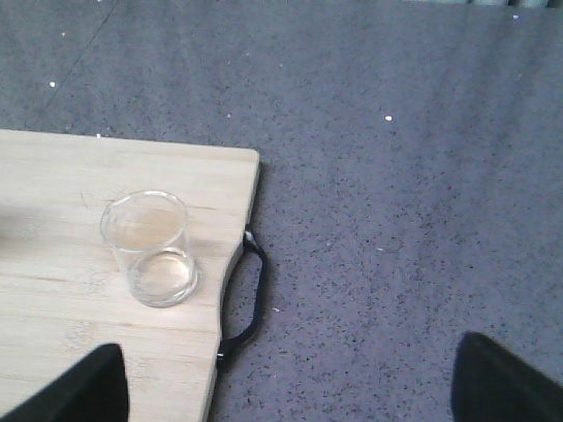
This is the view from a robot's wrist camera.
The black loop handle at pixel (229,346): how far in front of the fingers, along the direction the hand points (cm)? 17.0 centimetres
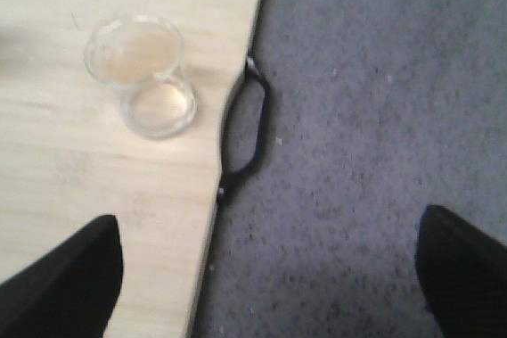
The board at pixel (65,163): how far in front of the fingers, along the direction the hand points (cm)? 13.0 centimetres
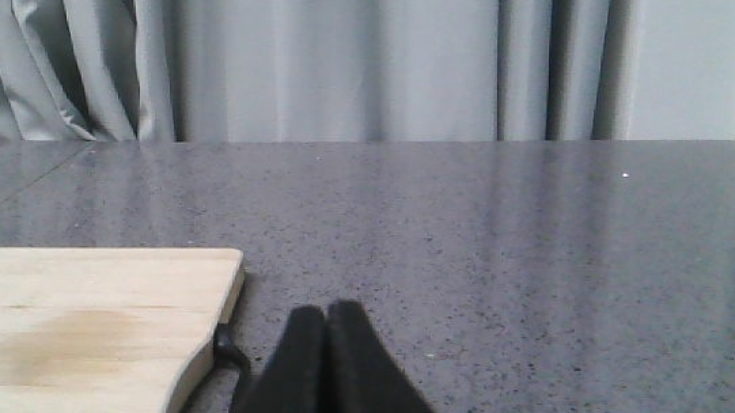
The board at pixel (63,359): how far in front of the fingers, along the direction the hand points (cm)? 14.4 centimetres
